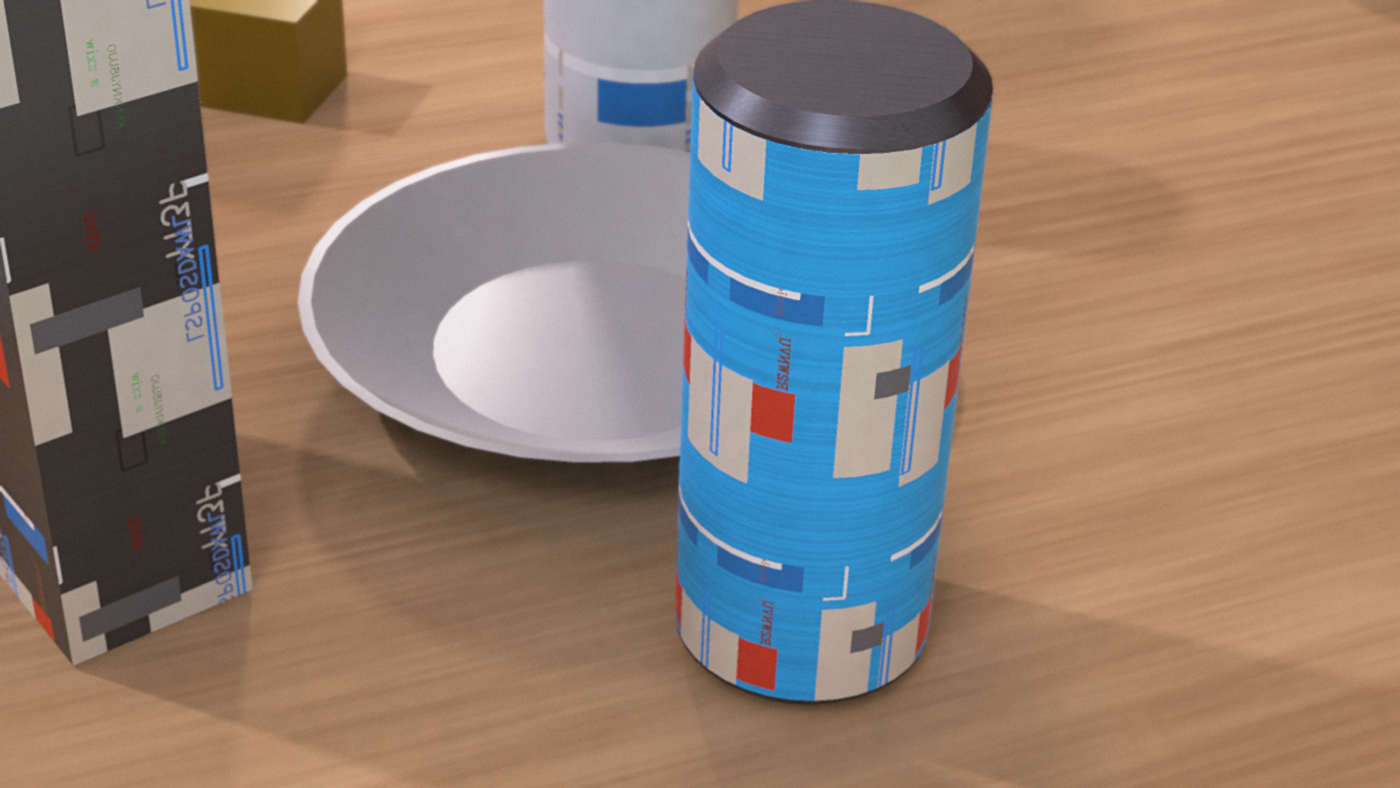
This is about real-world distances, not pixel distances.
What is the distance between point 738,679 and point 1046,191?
8.99 inches

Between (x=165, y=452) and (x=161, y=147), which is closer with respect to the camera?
(x=161, y=147)

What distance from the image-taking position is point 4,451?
1.451 feet

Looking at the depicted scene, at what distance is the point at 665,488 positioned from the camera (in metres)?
0.51

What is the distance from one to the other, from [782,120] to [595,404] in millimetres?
164

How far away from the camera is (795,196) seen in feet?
1.26

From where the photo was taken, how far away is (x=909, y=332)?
1.318 ft

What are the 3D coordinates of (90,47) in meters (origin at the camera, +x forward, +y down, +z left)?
(0.391, -0.060, 0.106)

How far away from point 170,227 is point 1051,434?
0.717ft

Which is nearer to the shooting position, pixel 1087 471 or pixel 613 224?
pixel 1087 471

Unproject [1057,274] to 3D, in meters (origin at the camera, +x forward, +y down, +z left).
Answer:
(0.592, -0.031, -0.094)

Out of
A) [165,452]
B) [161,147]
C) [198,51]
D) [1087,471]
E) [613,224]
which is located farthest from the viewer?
[198,51]

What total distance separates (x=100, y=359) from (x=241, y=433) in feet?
0.33

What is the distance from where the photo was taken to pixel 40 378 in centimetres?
41.7

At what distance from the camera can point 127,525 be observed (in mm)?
447

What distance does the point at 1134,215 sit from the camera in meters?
0.62

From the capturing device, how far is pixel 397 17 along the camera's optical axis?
703 millimetres
